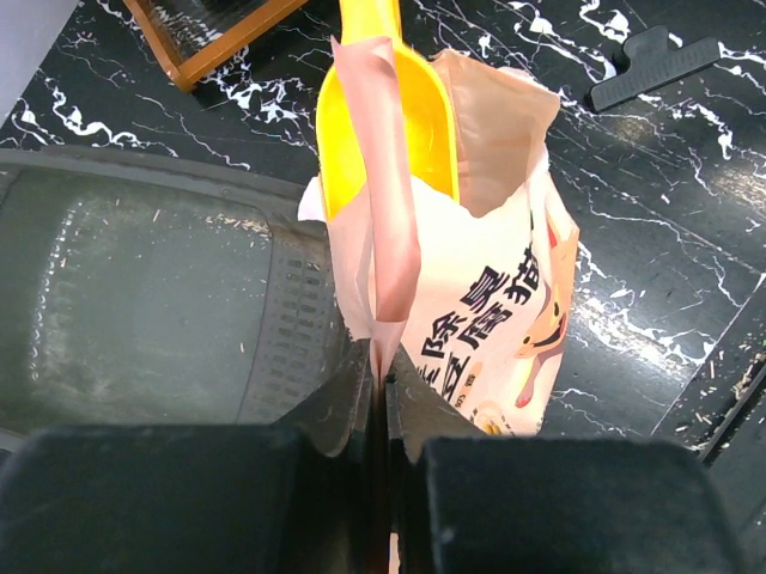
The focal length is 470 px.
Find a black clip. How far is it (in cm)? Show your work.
Pixel: (648, 62)
Edge pixels: (637, 33), (659, 86)
Size in pixels = sqrt((659 - 637)^2 + (86 - 33)^2) = 57 px
Physical size: about 4.5 cm
Distance from the camera = focal length * physical size / size in pixels = 470 * 4.5 / 57 = 37.1 cm
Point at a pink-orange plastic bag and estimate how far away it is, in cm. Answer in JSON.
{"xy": [480, 269], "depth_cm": 18.5}
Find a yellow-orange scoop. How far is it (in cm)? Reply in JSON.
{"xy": [368, 18], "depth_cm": 17.8}
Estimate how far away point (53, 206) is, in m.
0.445
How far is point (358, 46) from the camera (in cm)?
9.7
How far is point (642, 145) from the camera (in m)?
0.374
